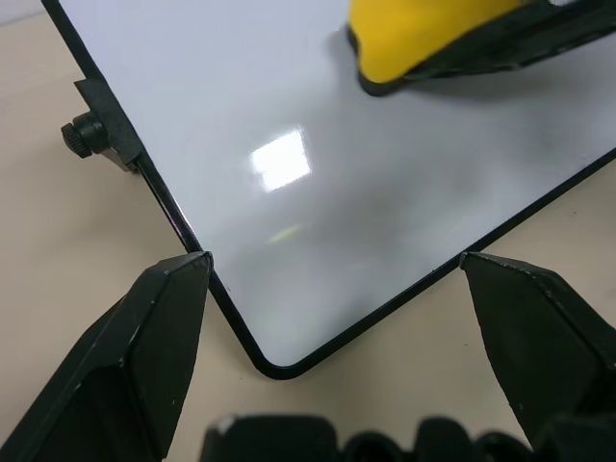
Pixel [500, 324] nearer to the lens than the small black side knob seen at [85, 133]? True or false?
True
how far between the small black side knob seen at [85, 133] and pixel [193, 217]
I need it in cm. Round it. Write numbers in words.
Four centimetres
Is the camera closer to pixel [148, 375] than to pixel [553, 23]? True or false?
True
